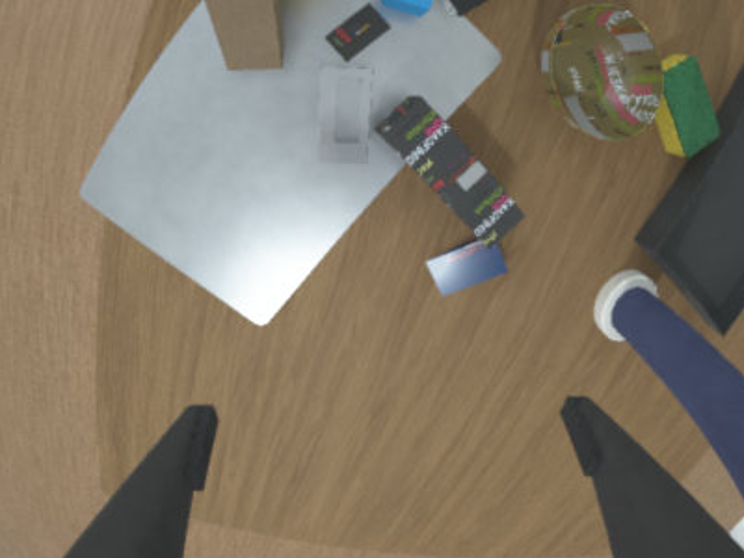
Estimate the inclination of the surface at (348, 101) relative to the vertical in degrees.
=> ~90 deg
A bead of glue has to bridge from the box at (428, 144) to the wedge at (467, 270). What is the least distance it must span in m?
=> ~0.009 meters
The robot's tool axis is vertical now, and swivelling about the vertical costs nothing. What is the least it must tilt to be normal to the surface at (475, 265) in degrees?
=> ~12 deg
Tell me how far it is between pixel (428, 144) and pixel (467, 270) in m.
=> ~0.155 meters
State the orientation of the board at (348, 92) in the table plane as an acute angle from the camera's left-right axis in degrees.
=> ~86 deg
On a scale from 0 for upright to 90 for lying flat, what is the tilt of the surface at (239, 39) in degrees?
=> ~30 deg
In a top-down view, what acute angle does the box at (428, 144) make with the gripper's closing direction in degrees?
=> ~44 deg
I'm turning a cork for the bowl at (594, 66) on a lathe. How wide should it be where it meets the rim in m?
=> ~0.126 meters
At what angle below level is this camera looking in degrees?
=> ~66 deg
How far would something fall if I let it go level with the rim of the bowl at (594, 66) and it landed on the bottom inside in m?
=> ~0.053 meters
